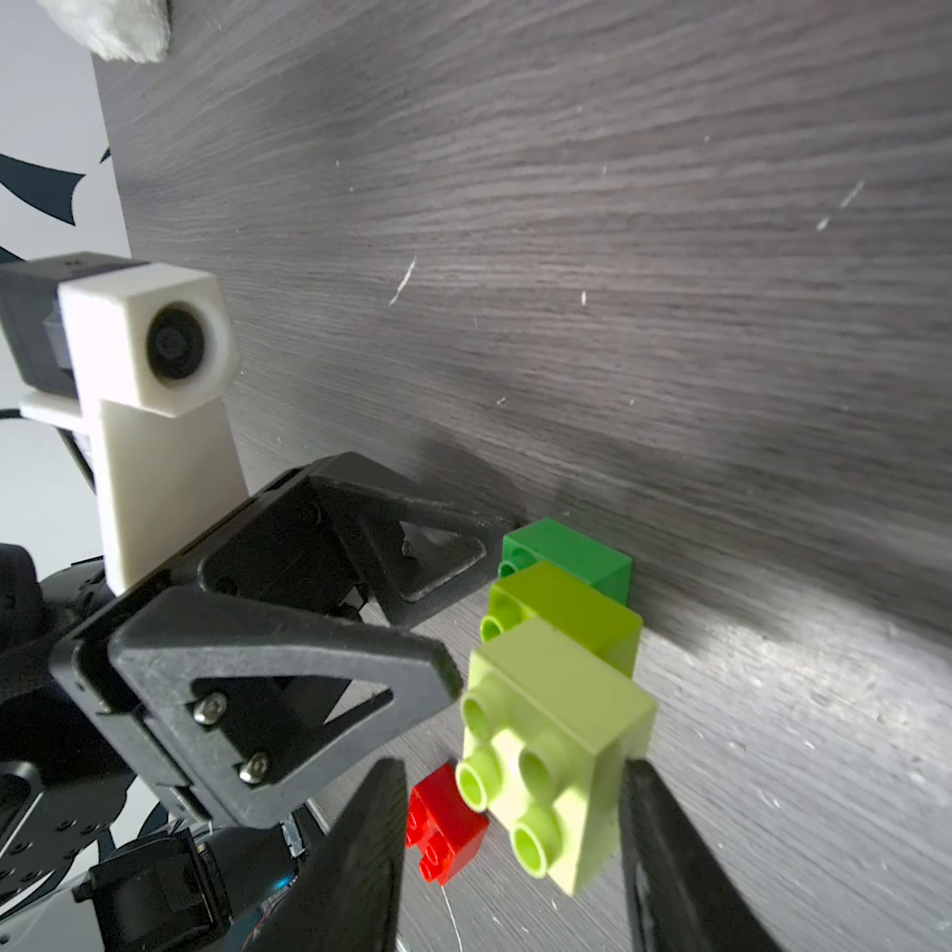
How far sideways, vertically and forward or back is the palest brick @ x=563, y=699 from the tool tip? [centimeters] A rough figure will do.

right by 1cm, up by 1cm, forward by 1cm

